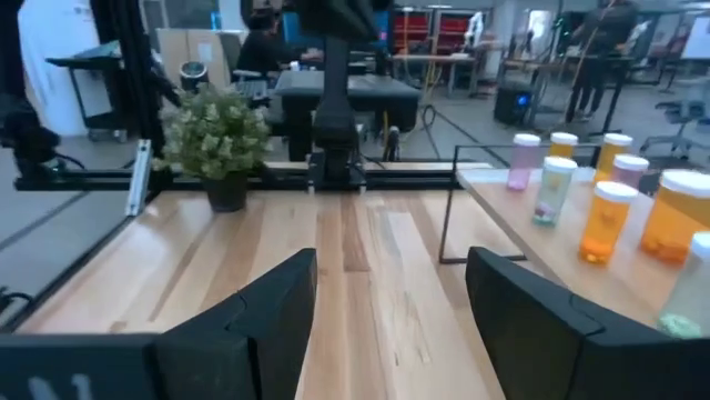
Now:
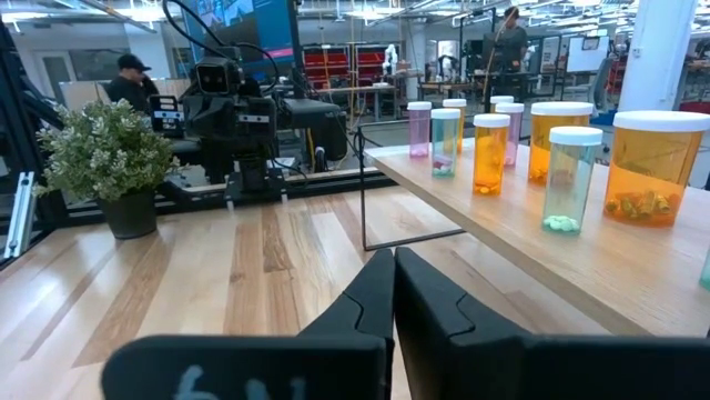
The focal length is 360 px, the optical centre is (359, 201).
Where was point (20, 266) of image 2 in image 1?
[138, 226]
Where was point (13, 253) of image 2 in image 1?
[133, 212]
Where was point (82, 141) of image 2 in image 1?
[196, 124]
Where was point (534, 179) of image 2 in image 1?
[646, 249]
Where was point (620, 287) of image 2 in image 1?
out of view
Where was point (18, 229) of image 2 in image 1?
[136, 191]
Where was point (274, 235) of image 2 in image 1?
[352, 229]
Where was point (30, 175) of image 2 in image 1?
[147, 142]
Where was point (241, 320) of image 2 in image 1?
[326, 321]
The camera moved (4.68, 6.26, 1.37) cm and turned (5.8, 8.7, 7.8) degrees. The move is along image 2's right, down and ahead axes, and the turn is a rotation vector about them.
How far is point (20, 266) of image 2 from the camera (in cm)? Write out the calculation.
In image 1: (138, 226)
Lens distortion: small
With the camera's turn undone = (138, 226) rotated by (-5.8, -8.7, -7.8) degrees = (59, 306)
Disparity in y = 306 − 266 = 40 px
Pixels from centre = 306 − 201 = 105 px
Depth = (focal length × move down − pixels from centre × move ahead) / disparity = (360 × 6.26 − 105 × 1.37) / 40 = (2253.6 − 143.85) / 40 = 2109.75 / 40 = 52.7 cm
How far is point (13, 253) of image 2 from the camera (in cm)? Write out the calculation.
In image 1: (133, 212)
Lens distortion: small
With the camera's turn undone = (133, 212) rotated by (-5.8, -8.7, -7.8) degrees = (51, 291)
Disparity in x = 51 − 13 = 38 px
Pixels from centre = 51 − 359 = -308 px
Depth = (focal length × move right − pixels from centre × move ahead) / disparity = (360 × 4.68 − (-308) × 1.37) / 38 = (1684.8 − (-421.96)) / 38 = 2106.76 / 38 = 55.4 cm
